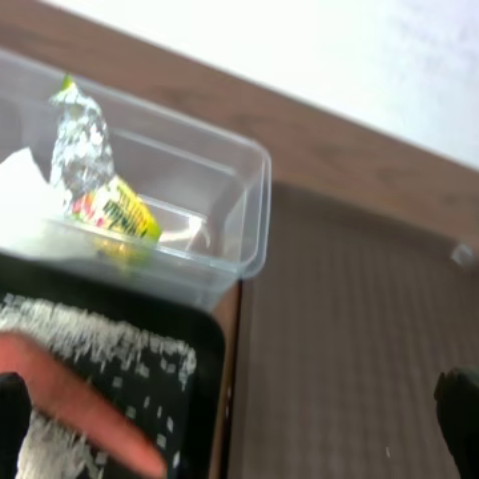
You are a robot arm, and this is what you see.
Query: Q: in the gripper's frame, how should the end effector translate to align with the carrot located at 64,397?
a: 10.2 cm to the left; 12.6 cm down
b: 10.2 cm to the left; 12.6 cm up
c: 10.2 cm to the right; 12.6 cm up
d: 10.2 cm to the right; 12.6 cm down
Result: a
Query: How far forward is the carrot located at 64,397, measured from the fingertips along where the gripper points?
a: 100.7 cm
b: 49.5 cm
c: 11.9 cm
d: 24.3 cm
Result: c
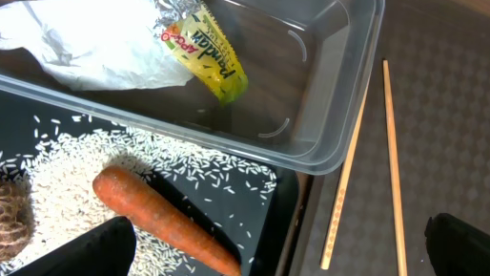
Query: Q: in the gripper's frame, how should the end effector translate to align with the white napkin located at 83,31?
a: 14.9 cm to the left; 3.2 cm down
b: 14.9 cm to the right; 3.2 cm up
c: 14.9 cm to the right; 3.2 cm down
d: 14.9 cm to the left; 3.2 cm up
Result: d
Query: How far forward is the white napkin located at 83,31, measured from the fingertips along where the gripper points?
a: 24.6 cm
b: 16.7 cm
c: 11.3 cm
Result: b
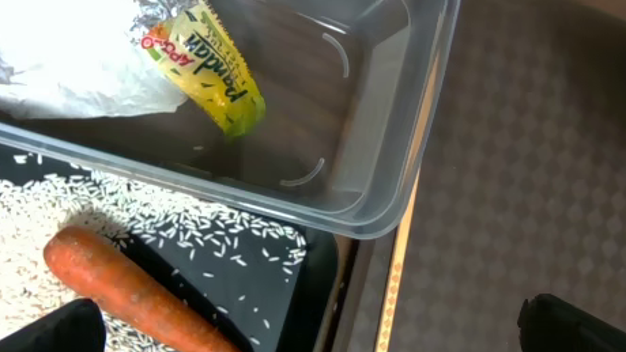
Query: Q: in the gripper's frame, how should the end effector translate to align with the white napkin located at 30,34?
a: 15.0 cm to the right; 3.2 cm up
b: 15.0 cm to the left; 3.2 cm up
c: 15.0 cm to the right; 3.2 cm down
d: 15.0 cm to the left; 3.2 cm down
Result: b
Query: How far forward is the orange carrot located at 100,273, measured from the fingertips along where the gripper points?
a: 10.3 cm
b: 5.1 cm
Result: a
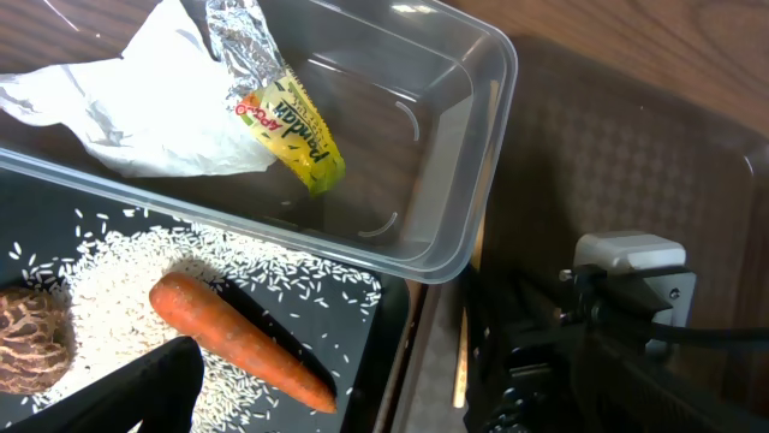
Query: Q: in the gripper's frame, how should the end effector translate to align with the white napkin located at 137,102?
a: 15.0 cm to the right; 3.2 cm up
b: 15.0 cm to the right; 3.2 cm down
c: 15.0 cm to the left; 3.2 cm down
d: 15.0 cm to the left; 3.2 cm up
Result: d
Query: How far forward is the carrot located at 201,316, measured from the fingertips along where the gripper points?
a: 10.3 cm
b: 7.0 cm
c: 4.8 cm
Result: a
